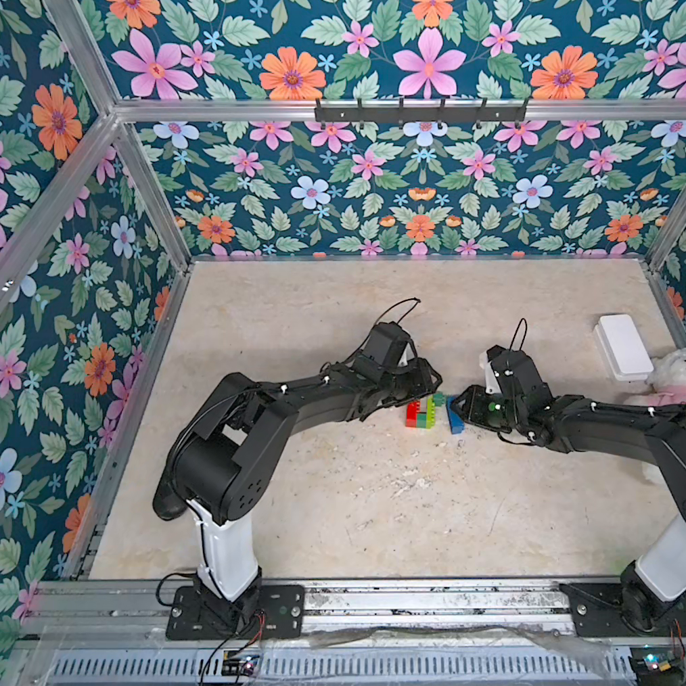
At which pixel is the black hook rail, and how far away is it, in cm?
(322, 114), 92.9 cm
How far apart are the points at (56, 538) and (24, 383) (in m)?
0.278
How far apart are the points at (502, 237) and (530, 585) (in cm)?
75.0
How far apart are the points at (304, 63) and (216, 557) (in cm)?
79.2
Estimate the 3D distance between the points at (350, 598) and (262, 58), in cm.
91.7
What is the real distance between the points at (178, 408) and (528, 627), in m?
0.719
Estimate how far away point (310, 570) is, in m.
0.798
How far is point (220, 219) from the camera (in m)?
1.172
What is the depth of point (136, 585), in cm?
78.8
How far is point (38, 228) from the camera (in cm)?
73.3
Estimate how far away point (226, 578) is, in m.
0.606
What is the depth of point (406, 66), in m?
0.893
